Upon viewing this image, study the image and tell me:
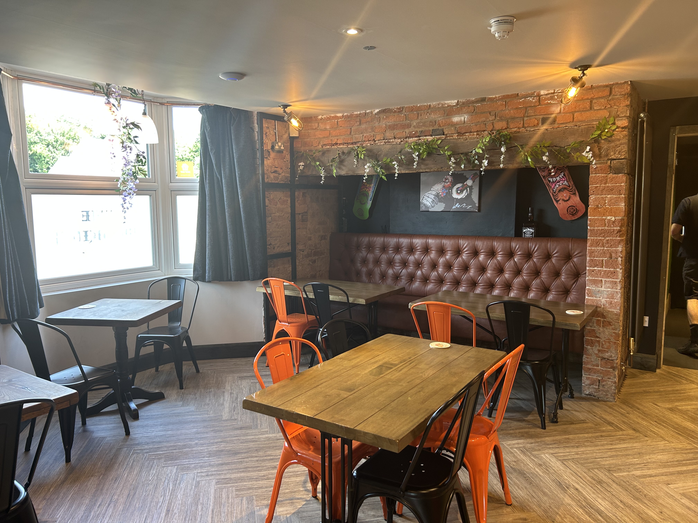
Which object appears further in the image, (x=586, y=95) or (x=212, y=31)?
(x=586, y=95)

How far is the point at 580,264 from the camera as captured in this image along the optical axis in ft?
14.4

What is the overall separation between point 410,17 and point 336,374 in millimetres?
1737

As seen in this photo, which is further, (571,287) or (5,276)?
(571,287)

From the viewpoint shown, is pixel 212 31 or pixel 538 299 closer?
pixel 212 31

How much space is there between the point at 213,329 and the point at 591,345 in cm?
351

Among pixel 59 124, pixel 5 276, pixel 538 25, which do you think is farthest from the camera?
pixel 59 124

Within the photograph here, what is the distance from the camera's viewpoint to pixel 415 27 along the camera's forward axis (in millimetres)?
2496

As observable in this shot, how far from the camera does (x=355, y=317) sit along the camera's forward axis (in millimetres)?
5262

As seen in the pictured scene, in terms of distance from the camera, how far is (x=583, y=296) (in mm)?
4395

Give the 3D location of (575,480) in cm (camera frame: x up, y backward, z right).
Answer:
(-123, -282, 128)

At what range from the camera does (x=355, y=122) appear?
4953 mm

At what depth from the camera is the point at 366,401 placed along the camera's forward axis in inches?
81.8

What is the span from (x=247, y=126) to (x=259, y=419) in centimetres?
285

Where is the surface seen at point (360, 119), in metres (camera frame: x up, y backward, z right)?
(1.40, -4.91, 0.11)

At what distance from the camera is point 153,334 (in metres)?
4.32

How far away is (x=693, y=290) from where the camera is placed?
5.18 meters

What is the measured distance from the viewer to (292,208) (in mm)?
5387

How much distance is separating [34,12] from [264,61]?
124 centimetres

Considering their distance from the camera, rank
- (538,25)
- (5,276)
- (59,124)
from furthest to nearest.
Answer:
(59,124) → (5,276) → (538,25)

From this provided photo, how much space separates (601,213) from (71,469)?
403cm

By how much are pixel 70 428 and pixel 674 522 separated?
3.40m

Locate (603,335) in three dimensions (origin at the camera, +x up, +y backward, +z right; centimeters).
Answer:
(-58, -389, 198)
